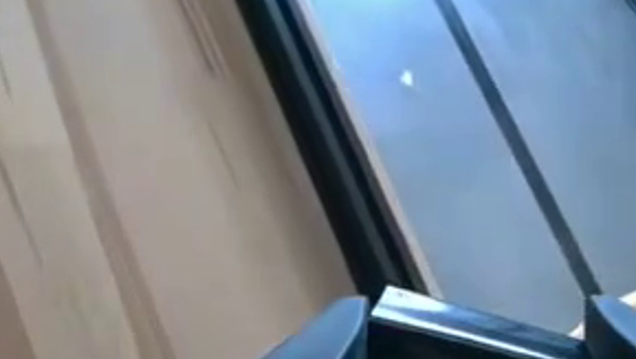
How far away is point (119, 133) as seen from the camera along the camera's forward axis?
11.26 inches

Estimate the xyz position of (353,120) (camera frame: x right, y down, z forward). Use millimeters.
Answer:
(17, -27, 325)

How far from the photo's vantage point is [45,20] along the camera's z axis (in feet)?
0.97

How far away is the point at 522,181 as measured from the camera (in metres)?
1.75

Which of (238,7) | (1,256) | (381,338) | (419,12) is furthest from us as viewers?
(419,12)

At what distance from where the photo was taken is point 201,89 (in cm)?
31.6

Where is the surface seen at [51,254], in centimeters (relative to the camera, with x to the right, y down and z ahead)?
(-8.7, 2.5, 25.0)

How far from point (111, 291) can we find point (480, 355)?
183mm

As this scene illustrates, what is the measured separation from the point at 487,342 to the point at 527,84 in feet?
6.51

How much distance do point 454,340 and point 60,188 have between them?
0.20 meters

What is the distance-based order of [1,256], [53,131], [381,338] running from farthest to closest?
[53,131], [1,256], [381,338]

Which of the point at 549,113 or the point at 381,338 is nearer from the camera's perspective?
the point at 381,338

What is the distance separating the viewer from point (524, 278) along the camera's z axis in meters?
1.59

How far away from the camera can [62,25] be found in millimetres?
299

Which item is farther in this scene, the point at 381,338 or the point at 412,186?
the point at 412,186

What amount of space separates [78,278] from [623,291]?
5.700 feet

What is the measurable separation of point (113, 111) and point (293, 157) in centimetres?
7.7

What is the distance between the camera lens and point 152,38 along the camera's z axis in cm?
31.7

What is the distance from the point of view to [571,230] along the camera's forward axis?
1750 mm

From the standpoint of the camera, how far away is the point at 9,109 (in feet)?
0.89

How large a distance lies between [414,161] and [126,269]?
1375 mm

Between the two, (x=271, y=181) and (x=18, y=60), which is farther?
(x=271, y=181)

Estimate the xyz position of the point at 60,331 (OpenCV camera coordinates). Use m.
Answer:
(-0.081, 0.049, 0.239)
